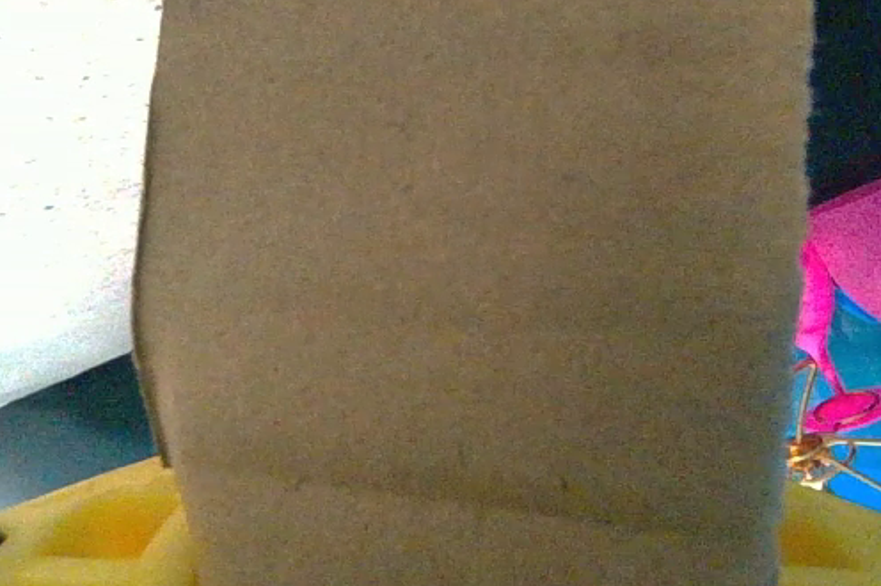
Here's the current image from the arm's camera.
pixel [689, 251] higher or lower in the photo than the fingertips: higher
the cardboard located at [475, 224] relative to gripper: right 2 mm, up 47 mm and back 19 mm
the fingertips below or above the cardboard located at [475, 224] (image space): below
